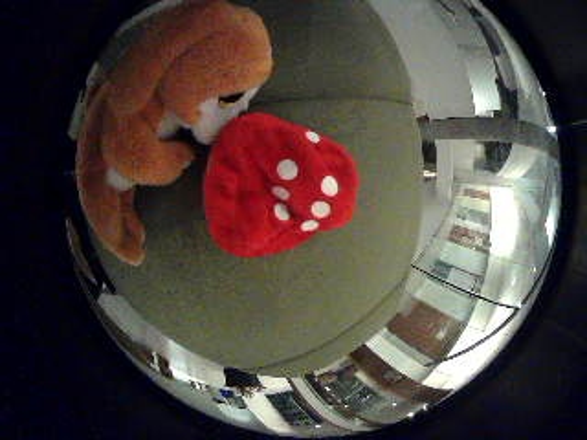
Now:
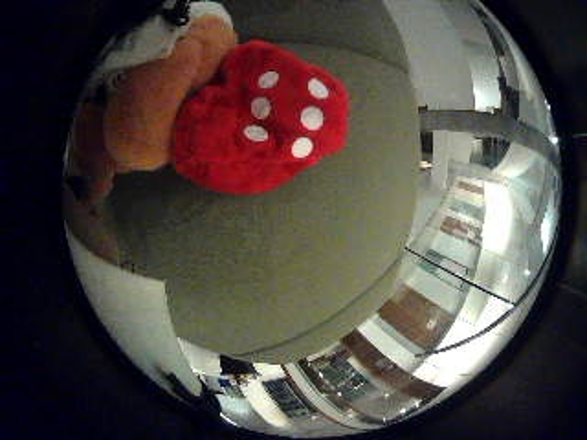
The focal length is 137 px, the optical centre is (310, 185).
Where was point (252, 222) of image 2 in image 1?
[275, 269]
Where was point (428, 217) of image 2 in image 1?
[434, 229]
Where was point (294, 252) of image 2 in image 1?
[309, 287]
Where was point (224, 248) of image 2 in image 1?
[251, 289]
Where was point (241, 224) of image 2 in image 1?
[266, 271]
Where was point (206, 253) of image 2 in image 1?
[235, 293]
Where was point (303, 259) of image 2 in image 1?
[316, 291]
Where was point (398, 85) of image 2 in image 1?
[403, 122]
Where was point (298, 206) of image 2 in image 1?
[313, 252]
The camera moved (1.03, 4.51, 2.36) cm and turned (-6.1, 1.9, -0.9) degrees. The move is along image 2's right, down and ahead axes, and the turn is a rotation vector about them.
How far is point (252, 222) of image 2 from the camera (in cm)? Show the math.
Same point in image 1: (275, 269)
Lens distortion: too large to triangulate
Depth by eye: about 12.9 cm
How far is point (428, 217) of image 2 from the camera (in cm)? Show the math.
Same point in image 1: (434, 229)
Lens distortion: too large to triangulate
Depth by eye: about 264.6 cm
